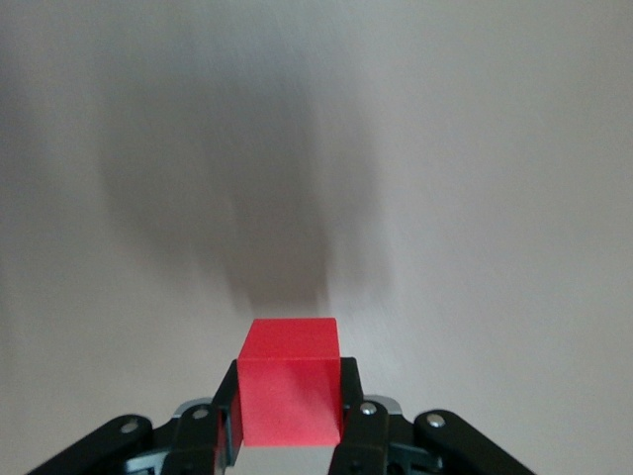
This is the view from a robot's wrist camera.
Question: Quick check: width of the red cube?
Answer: 34mm

